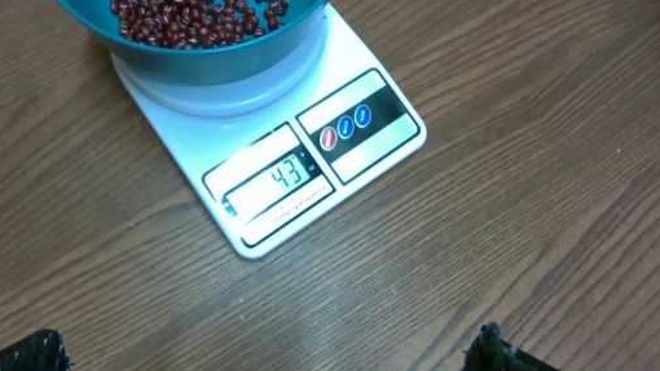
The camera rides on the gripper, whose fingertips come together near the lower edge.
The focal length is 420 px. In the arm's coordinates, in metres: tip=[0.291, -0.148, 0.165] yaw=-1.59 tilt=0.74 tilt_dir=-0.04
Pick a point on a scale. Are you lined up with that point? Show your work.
Scale: pixel (309, 167)
Spot straight below the gripper: (266, 338)
Gap right in the image ≈ 0.027 m
Gap up in the image ≈ 0.106 m
Image right, in the arm's axes = (cos(yaw), sin(yaw)) = (cos(-1.59), sin(-1.59)) = (-0.019, -1.000)
Image up, in the arm's axes = (-sin(yaw), cos(yaw)) = (1.000, -0.019)
Move = gap right × image right + gap up × image up = 0.027 × (-0.019, -1.000) + 0.106 × (1.000, -0.019) = (0.105, -0.029) m
New position = tip + move = (0.291, -0.148) + (0.105, -0.029) = (0.396, -0.177) m
Length of the move = √(0.105² + (-0.029)²) = 0.109 m
Lined up (within 0.02 m)? 0.109 ≥ 0.02, so no
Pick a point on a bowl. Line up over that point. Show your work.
Bowl: pixel (197, 61)
Spot straight below the gripper: (266, 338)
Gap right in the image ≈ -0.035 m
Gap up in the image ≈ 0.129 m
Image right, in the arm's axes = (cos(yaw), sin(yaw)) = (cos(-1.59), sin(-1.59)) = (-0.019, -1.000)
Image up, in the arm's axes = (-sin(yaw), cos(yaw)) = (1.000, -0.019)
Move = gap right × image right + gap up × image up = -0.035 × (-0.019, -1.000) + 0.129 × (1.000, -0.019) = (0.130, 0.033) m
New position = tip + move = (0.291, -0.148) + (0.130, 0.033) = (0.421, -0.115) m
Length of the move = √(0.130² + 0.033²) = 0.134 m
Lined up already (within 0.02 m)? 0.134 ≥ 0.02, so no
